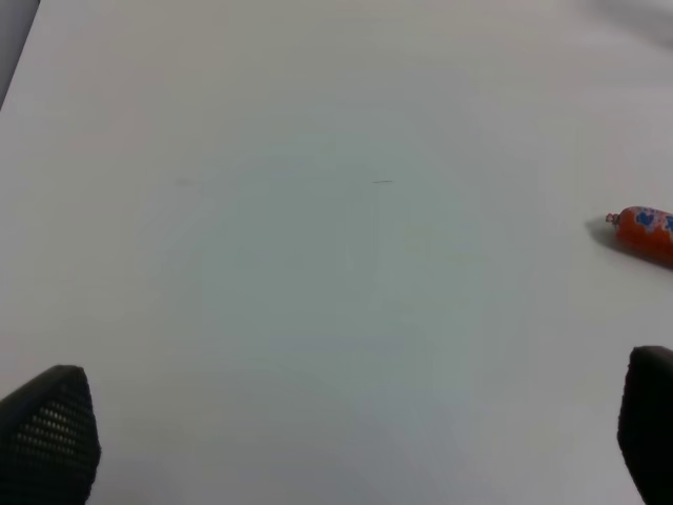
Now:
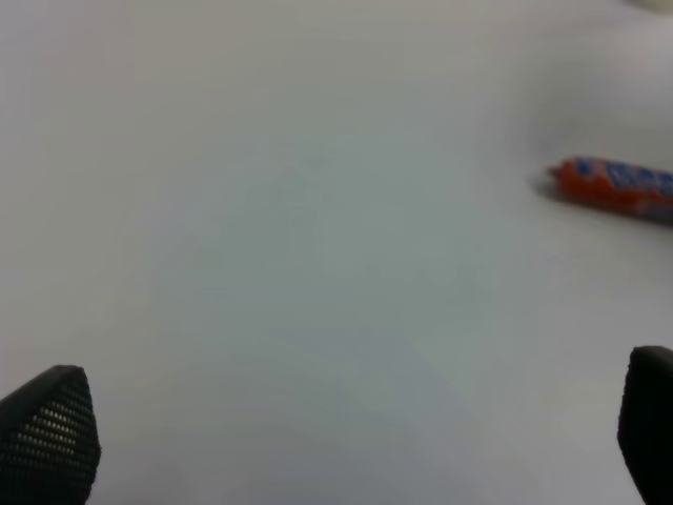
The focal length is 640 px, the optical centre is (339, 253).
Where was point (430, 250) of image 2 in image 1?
[482, 283]
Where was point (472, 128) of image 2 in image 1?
[534, 169]
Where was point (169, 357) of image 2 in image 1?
[217, 355]
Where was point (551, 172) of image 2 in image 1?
[610, 220]
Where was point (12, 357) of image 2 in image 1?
[67, 336]
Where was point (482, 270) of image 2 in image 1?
[532, 309]
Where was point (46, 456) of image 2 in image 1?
on the gripper
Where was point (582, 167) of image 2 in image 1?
[643, 218]
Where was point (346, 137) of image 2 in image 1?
[408, 164]
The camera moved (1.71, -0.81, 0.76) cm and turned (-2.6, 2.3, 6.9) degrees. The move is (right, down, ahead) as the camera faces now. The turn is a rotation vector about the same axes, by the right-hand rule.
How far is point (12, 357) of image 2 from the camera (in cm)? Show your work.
In image 1: (67, 336)
Lens distortion: small
With the camera's turn undone = (67, 336) rotated by (2.6, -2.3, -6.9) degrees = (48, 342)
Parallax in x = 48 − 12 = 36 px
Pixels from centre = 48 − 339 = -291 px
Depth = (focal length × move right − pixels from centre × move ahead) ÷ parallax = (640 × 1.71 − (-291) × 0.76) ÷ 36 = (1094.4 − (-221.16)) ÷ 36 = 1315.56 ÷ 36 = 36.5 cm
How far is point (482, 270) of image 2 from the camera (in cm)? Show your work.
In image 1: (532, 309)
Lens distortion: small
With the camera's turn undone = (532, 309) rotated by (2.6, -2.3, -6.9) degrees = (507, 258)
Parallax in x = 507 − 482 = 25 px
Pixels from centre = 507 − 339 = 168 px
Depth = (focal length × move right − pixels from centre × move ahead) ÷ parallax = (640 × 1.71 − 168 × 0.76) ÷ 25 = (1094.4 − 127.68) ÷ 25 = 966.72 ÷ 25 = 38.7 cm
